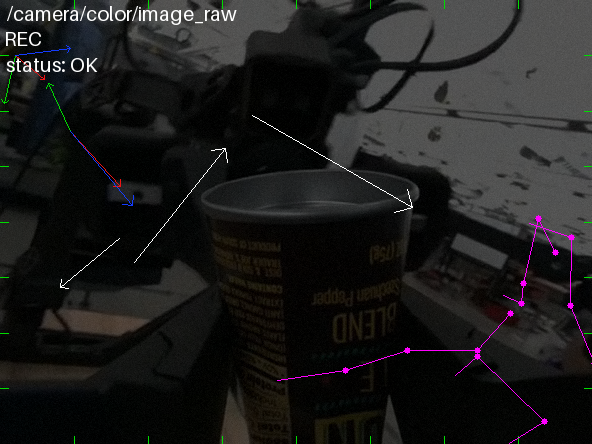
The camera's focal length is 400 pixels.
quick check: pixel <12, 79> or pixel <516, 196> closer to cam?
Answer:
Pixel <12, 79>
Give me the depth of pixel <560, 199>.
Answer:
3949 mm
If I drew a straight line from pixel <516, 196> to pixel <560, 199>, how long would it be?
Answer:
371 mm
